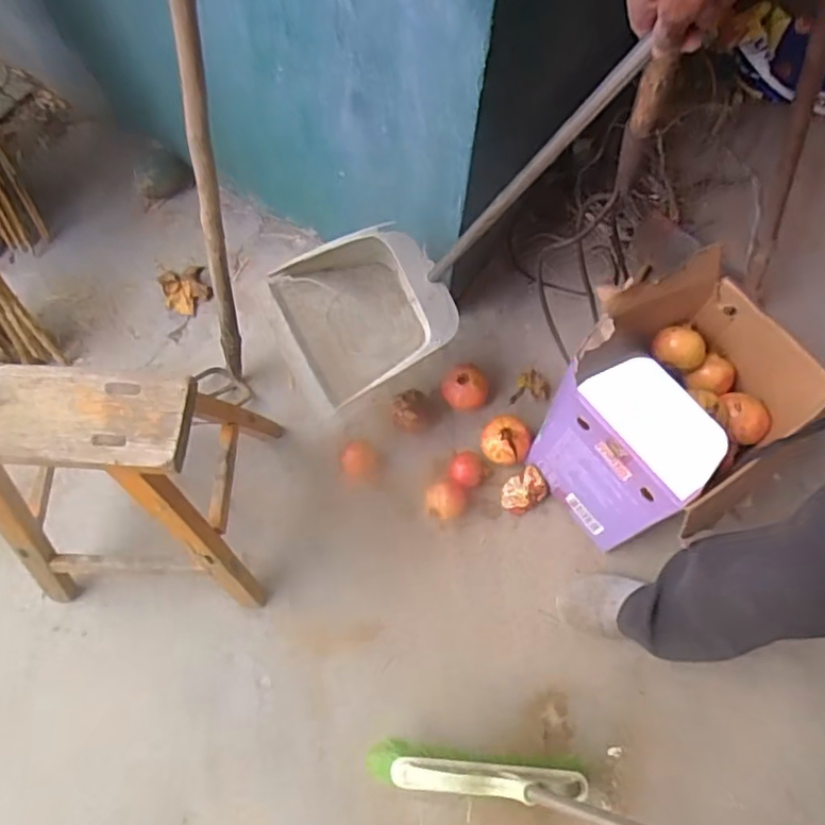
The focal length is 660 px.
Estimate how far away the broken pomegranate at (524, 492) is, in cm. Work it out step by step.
Edges: (501, 507), (544, 477)
True size ≈ 9.4 cm
Size in the image = √((544 − 501)² + (507 − 477)²) = 52 px
Depth = focal length × true size / size in the image = 660 × 9.4 / 52 = 119.3 cm
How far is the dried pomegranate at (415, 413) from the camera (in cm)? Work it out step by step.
Edges: (412, 388), (412, 433)
True size ≈ 8.5 cm
Size in the image = 433 − 388 = 45 px
Depth = focal length × true size / size in the image = 660 × 8.5 / 45 = 124.7 cm
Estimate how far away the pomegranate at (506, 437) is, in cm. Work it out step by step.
Edges: (480, 440), (532, 440)
True size ≈ 9.5 cm
Size in the image = 532 − 480 = 52 px
Depth = focal length × true size / size in the image = 660 × 9.5 / 52 = 120.6 cm
